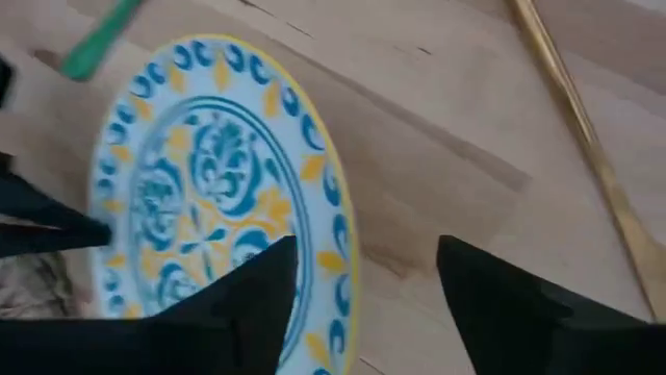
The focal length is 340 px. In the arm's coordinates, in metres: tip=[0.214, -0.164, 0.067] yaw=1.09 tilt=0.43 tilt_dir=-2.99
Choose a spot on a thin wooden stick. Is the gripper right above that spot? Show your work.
Thin wooden stick: at (646, 250)
Spot straight below the gripper: (390, 223)
Offset right in the image ≈ 0.114 m
Offset up in the image ≈ -0.009 m
Image right, in the arm's axes = (cos(yaw), sin(yaw)) = (cos(1.09), sin(1.09)) = (0.462, 0.887)
Image up, in the arm's axes = (-sin(yaw), cos(yaw)) = (-0.887, 0.462)
Move = offset right × image right + offset up × image up = 0.114 × (0.462, 0.887) + (-0.009) × (-0.887, 0.462) = (0.061, 0.097) m
New position = tip + move = (0.214, -0.164) + (0.061, 0.097) = (0.275, -0.067) m
Length of the move = √(0.061² + 0.097²) = 0.115 m
Lined up (within 0.02 m)? 0.115 ≥ 0.02, so no
